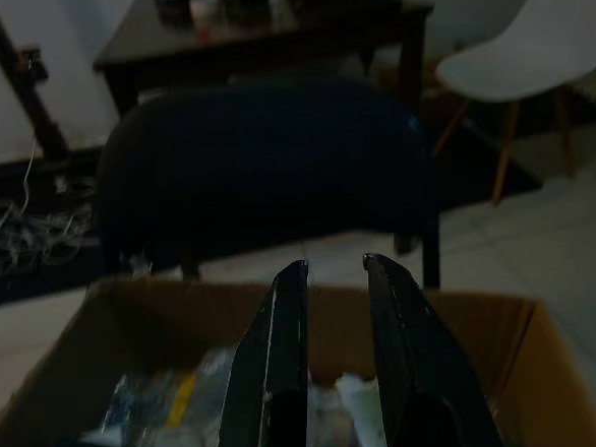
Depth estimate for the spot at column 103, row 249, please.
The depth is 54.1 centimetres.

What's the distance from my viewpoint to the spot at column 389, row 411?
7.6 centimetres from the camera.

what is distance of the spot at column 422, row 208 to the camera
47.9 centimetres, roughly.

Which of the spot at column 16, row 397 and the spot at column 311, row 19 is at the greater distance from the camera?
The spot at column 311, row 19 is farther.

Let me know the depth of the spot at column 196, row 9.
About 105.1 centimetres.

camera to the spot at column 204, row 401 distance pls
Looks like 46.9 centimetres.

